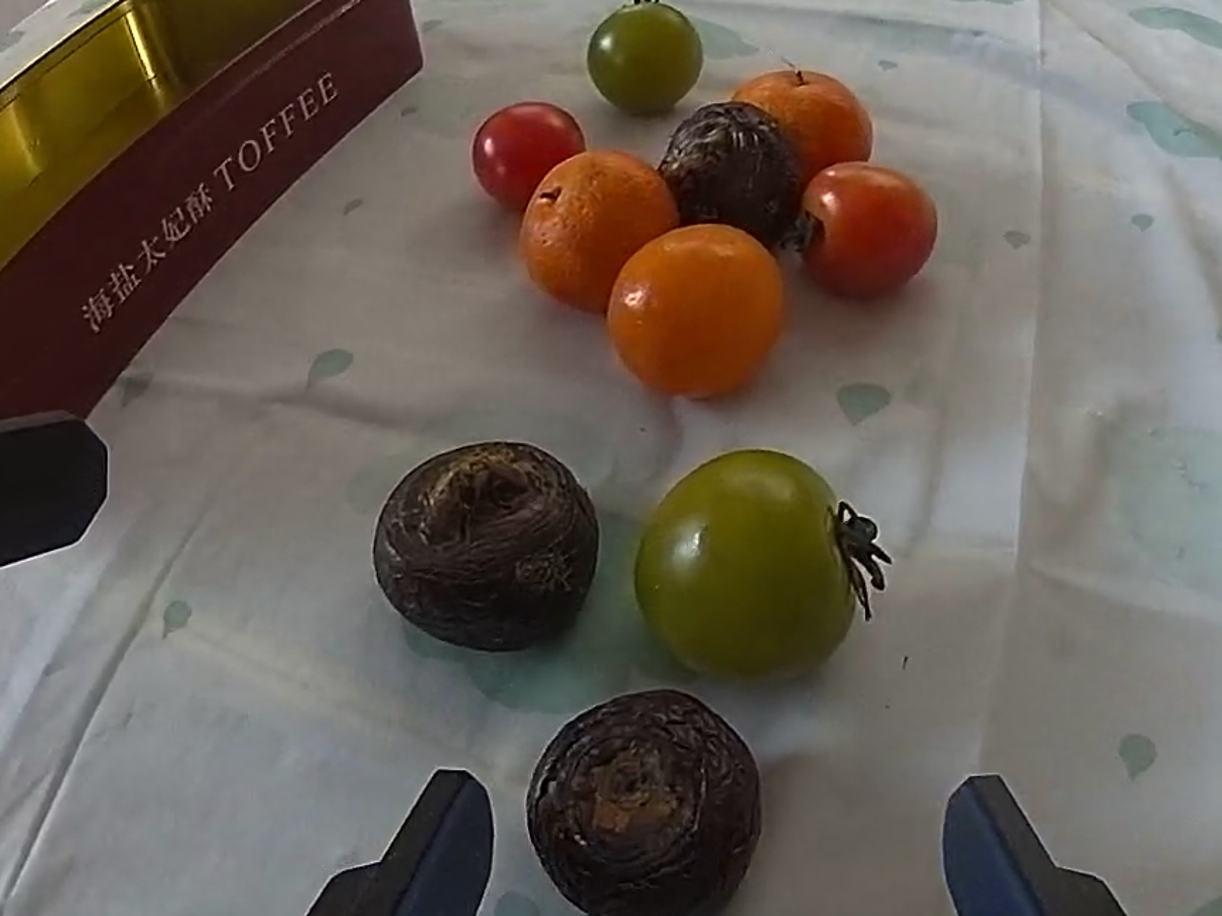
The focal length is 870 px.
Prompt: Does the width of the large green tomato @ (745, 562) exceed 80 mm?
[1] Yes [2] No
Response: 2

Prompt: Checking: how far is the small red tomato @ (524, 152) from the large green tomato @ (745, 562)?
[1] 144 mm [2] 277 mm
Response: 1

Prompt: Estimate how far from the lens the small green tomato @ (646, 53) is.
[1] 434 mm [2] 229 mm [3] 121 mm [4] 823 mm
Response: 2

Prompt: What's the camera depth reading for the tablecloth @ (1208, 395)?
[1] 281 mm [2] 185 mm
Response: 2

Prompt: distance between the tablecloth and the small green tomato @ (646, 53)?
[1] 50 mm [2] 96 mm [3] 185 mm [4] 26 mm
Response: 3

